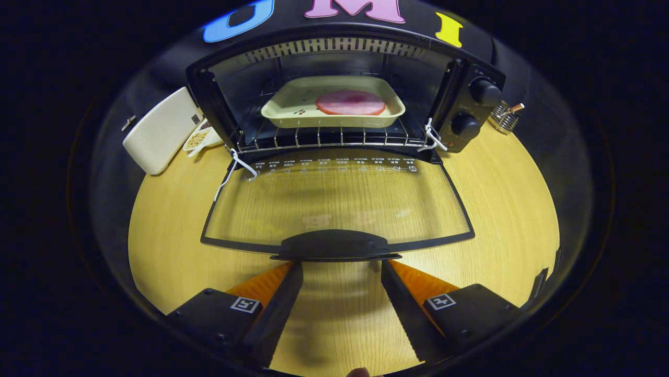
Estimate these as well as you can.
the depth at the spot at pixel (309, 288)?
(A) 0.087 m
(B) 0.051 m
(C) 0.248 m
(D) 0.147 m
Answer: (D) 0.147 m
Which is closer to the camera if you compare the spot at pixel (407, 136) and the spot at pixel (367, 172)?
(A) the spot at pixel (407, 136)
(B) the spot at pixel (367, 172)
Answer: (A) the spot at pixel (407, 136)
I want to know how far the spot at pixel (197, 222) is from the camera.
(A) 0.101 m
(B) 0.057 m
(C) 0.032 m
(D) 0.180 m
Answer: (D) 0.180 m
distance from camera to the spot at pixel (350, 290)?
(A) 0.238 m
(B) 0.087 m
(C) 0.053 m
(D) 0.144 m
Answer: (D) 0.144 m
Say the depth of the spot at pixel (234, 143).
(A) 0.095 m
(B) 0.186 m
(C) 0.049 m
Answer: (B) 0.186 m
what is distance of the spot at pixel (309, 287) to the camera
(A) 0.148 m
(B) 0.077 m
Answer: (A) 0.148 m
